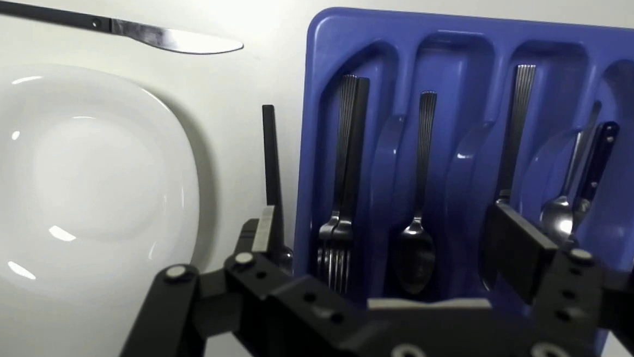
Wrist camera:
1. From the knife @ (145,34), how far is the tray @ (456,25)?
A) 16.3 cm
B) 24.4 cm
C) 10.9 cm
B
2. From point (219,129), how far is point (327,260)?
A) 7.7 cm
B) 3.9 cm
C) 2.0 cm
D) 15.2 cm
D
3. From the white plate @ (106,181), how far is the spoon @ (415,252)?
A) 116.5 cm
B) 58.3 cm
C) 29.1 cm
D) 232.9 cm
C
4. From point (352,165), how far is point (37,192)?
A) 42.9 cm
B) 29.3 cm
B
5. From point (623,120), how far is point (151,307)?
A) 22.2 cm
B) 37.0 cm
B
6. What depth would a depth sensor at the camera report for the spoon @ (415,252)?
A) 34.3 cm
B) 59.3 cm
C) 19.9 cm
A
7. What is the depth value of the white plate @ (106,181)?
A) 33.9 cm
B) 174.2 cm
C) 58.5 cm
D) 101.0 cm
A
